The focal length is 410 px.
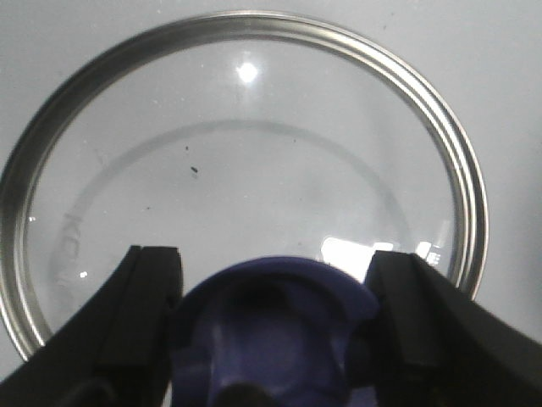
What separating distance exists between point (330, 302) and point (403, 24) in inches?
5.71

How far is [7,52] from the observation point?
17.3 centimetres

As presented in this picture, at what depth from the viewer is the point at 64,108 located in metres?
0.16

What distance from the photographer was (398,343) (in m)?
0.08

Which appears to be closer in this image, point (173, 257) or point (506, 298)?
point (173, 257)

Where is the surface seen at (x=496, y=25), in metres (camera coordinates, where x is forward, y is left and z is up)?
(0.195, -0.105, 0.074)

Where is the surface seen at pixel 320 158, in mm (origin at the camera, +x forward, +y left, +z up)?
(195, -23, 12)

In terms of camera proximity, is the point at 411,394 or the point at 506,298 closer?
the point at 411,394

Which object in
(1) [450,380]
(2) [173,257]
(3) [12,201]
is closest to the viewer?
(1) [450,380]

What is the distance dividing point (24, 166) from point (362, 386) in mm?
136

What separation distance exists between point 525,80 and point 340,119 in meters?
0.09

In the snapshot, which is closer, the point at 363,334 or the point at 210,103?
the point at 363,334

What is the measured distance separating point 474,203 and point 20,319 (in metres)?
0.17

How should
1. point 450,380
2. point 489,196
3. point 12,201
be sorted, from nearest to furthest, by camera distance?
point 450,380 < point 12,201 < point 489,196

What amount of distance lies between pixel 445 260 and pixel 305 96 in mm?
108

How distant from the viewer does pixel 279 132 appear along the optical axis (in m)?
0.19

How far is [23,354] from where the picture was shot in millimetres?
143

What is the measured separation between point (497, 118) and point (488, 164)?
22 millimetres

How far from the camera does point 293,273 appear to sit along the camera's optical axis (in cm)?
9.4

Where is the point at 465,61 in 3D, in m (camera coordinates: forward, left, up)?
(0.196, -0.090, 0.057)

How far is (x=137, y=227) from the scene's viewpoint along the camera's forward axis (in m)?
0.19

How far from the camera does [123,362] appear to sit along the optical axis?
73 mm

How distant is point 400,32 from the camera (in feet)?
0.62
